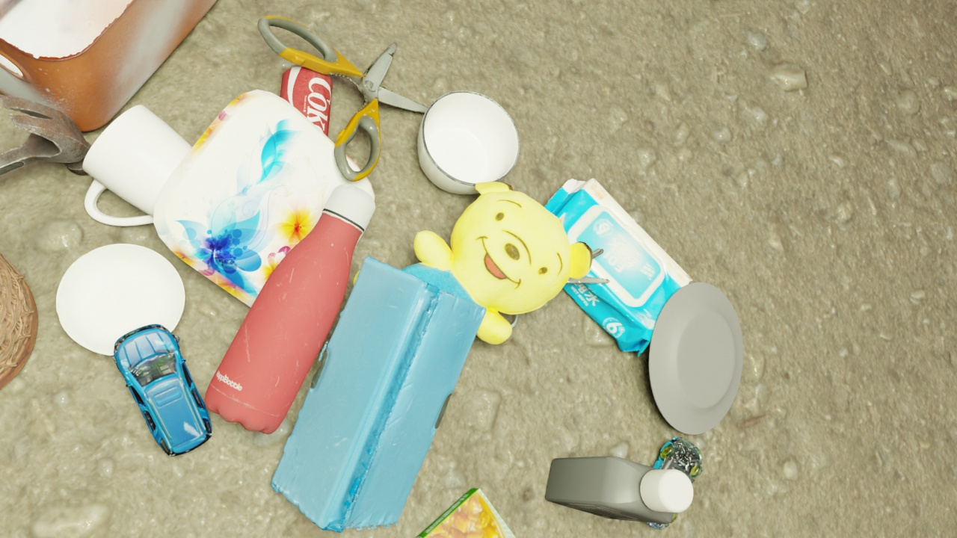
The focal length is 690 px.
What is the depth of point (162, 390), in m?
0.58
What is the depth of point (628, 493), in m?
0.65
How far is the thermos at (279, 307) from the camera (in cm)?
63.5
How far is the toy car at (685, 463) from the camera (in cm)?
76.8
